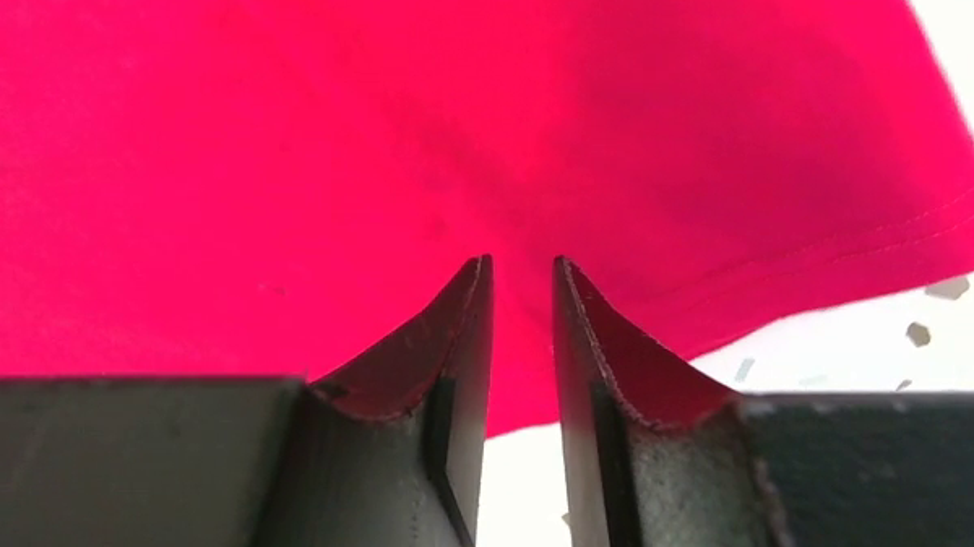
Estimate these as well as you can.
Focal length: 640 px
Operator: What distance lies between the sleeve at (770,159) and the tips of the gripper? Reply in plain English.
Robot: My estimate: 6.9 cm.
Operator: What distance lies between the crimson t-shirt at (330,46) and the tips of the gripper? Reply in plain English.
Robot: My estimate: 7.2 cm.
